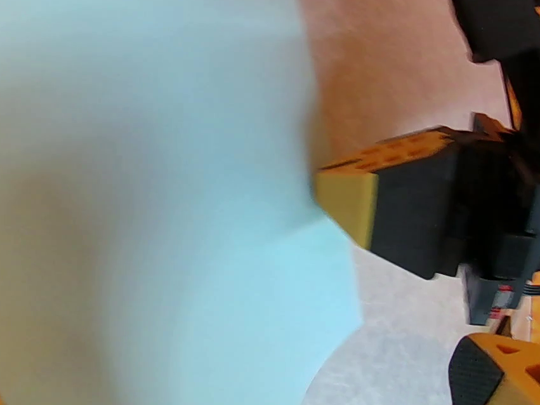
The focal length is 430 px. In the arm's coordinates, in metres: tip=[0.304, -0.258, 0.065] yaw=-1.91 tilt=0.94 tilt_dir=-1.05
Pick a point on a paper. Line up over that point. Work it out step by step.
Paper: at (100, 132)
Where the gripper would land: (119, 307)
Error right in the image ≈ -0.009 m
Error up in the image ≈ 0.058 m
Image right, in the arm's axes = (cos(yaw), sin(yaw)) = (cos(-1.91), sin(-1.91)) = (-0.333, -0.943)
Image up, in the arm's axes = (-sin(yaw), cos(yaw)) = (0.943, -0.333)
Move = error right * image right + error up * image up = -0.009 * (-0.333, -0.943) + 0.058 * (0.943, -0.333) = (0.058, -0.011) m
New position = tip + move = (0.304, -0.258) + (0.058, -0.011) = (0.362, -0.269) m
Length of the move = sqrt(0.058^2 + (-0.011)^2) = 0.059 m
Lined up before the move (within 0.02 m)? 0.059 >= 0.02, so no
